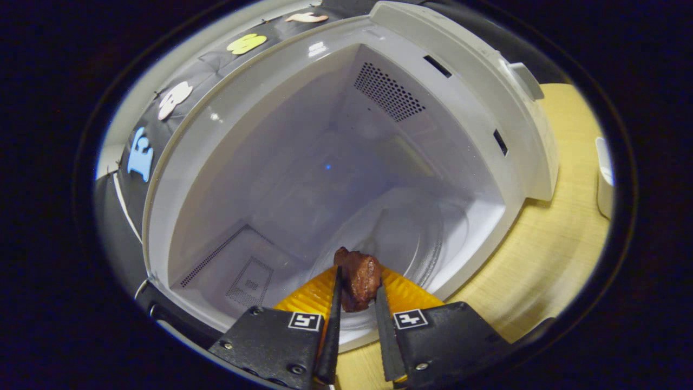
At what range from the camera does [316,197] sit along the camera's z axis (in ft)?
1.07

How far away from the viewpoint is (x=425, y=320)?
2.09 inches

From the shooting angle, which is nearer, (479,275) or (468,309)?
(468,309)

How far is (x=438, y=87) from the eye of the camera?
77 millimetres

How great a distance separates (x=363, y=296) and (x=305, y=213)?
0.26 metres

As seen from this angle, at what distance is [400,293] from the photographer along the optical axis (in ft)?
0.29

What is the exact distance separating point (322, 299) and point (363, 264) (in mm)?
38

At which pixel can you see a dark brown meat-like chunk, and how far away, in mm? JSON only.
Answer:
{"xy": [357, 276], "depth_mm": 103}

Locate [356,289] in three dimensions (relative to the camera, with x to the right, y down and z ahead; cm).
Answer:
(0.5, 6.6, 9.8)

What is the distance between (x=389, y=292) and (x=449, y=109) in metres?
0.14

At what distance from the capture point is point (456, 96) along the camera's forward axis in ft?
0.26

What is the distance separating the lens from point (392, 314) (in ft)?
0.22

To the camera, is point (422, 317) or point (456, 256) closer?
point (422, 317)

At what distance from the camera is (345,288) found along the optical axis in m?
0.11

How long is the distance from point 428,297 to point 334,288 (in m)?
0.06

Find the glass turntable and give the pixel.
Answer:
[411,233]

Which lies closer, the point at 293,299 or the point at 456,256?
the point at 293,299

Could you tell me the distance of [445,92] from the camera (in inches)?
3.08

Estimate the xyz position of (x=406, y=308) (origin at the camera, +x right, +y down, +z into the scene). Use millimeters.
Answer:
(30, 65, 70)
